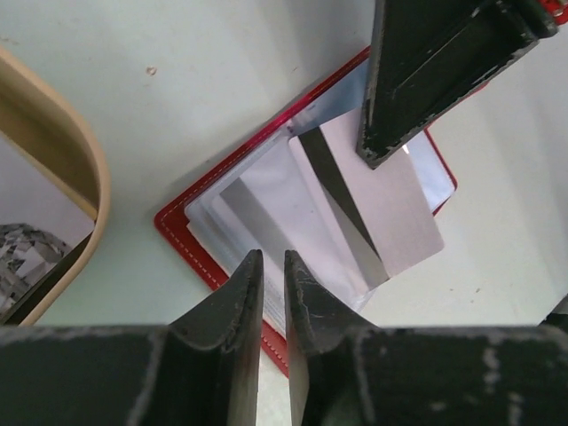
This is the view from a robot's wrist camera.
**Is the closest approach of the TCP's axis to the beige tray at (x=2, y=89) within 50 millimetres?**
no

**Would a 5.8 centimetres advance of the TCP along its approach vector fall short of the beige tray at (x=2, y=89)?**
no

